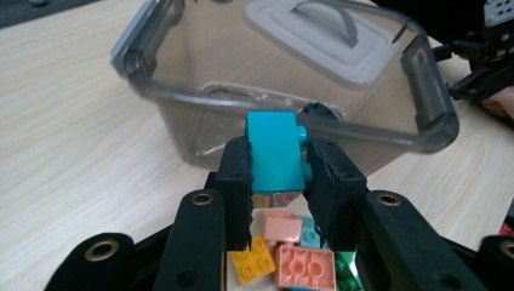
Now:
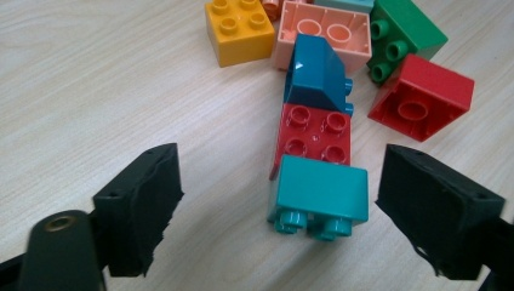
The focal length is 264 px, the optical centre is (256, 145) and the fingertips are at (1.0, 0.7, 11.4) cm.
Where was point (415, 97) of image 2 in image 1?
out of view
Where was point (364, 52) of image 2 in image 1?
[331, 288]
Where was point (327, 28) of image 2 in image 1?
[309, 265]
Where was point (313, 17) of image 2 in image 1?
[299, 256]
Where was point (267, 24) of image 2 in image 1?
[271, 264]
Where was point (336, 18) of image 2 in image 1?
[313, 256]
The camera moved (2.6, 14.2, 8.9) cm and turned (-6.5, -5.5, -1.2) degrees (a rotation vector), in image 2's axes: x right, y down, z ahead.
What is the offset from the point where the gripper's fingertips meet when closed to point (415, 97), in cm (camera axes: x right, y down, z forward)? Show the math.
In image 1: out of view, so can't triangulate
Depth ~ 12.2 cm
Right of the camera = (x - centre x) * depth / focal length = (415 - 256) * 12.2 / 264 = 7.3 cm
Down from the camera = (y - centre y) * depth / focal length = (97 - 145) * 12.2 / 264 = -2.2 cm
From the fingertips = (right, down, depth) - fingertips = (7.3, -2.2, 12.2) - (1.0, 0.7, 11.4) = (6.3, -2.9, 0.8) cm
Between the fingers? no
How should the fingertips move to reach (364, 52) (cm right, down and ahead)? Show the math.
In image 1: (331, 288)
Lens distortion: small
Without the rotation = (331, 288) rotated by (6.5, 5.5, 1.2) degrees = (352, 257)
Shift in y = 257 - 52 = 205 px
Pixels from centre = 257 - 145 = 112 px
Depth = (focal length * move down - pixels from centre * move ahead) / shift = (264 * 14.2 - 112 * 8.9) / 205 = (3748.8 - 996.8) / 205 = 2752 / 205 = 13.4 cm
Right of the camera = (x - centre x) * depth / focal length = (364 - 256) * 13.4 / 264 = 5.5 cm
Down from the camera = (y - centre y) * depth / focal length = (52 - 145) * 13.4 / 264 = -4.7 cm
From the fingertips = (right, down, depth) - fingertips = (5.5, -4.7, 13.4) - (1.0, 0.7, 11.4) = (4.5, -5.4, 2.0) cm
Between the fingers? no
